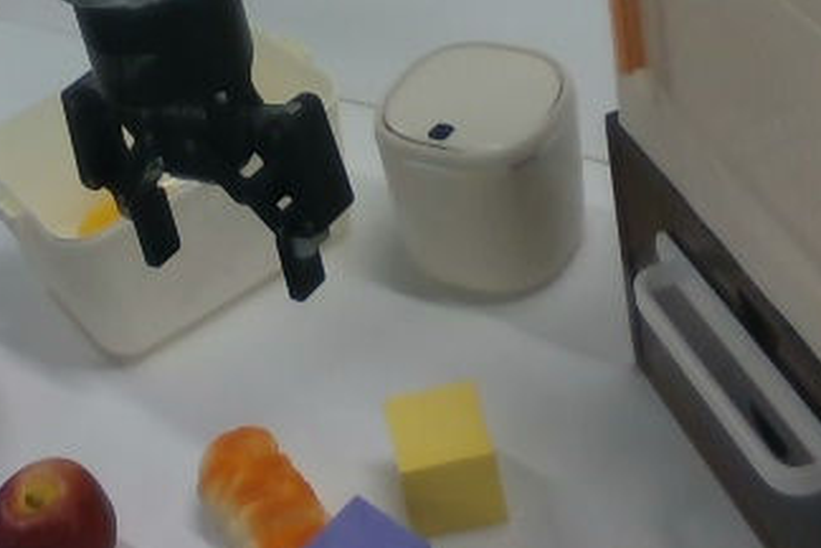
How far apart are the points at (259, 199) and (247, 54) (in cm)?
6.7
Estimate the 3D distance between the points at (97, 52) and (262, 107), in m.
0.078
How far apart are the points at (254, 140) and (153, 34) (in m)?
0.082
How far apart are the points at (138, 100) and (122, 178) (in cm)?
8.8
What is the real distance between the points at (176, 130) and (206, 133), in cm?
1.9
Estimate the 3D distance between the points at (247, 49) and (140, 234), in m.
0.134
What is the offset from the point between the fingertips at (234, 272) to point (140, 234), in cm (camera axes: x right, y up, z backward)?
-4.7, 1.7, -1.2
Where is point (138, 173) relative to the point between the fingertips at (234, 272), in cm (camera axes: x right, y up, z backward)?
-4.6, 5.1, 2.2
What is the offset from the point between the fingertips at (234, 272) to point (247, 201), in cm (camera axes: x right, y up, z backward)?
0.6, 4.1, 5.9
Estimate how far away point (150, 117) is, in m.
0.723
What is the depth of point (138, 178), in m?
0.743
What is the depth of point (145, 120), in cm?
72.6
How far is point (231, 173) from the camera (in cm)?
70.0
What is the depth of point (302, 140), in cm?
67.8
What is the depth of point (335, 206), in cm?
69.6
